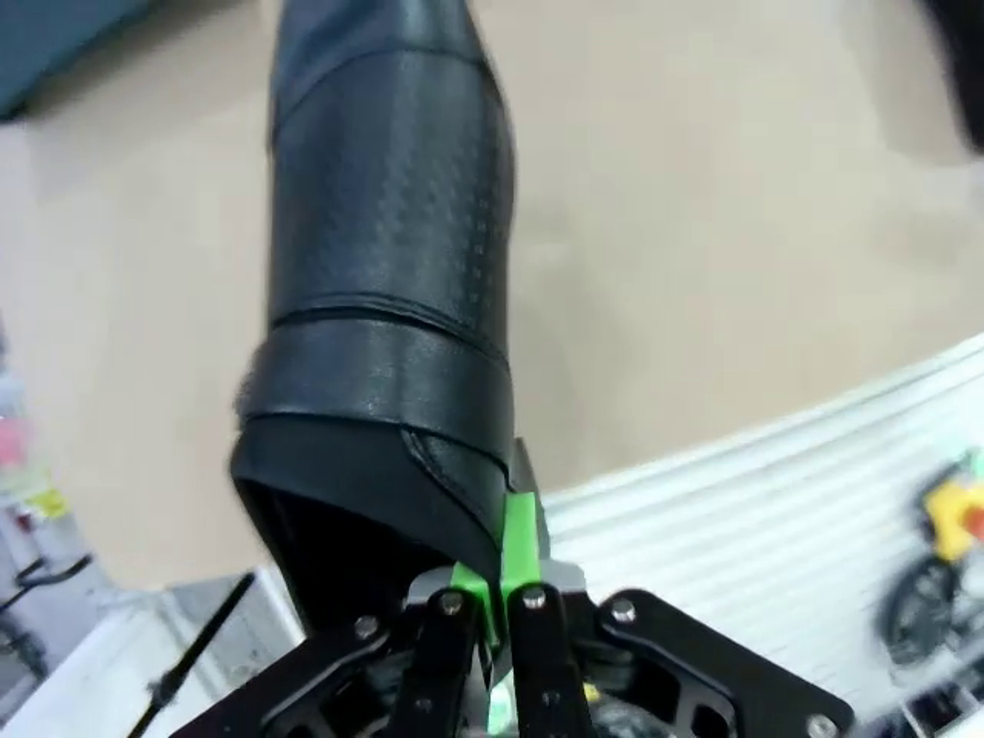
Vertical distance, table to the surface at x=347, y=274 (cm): 21.9
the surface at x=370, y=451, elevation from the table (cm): 23.5
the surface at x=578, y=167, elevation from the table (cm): 0.0
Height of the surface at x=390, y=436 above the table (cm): 23.3
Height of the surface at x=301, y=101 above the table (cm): 19.6
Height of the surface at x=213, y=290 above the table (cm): 0.0
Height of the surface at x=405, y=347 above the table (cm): 22.4
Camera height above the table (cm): 33.6
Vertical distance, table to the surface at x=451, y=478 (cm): 23.1
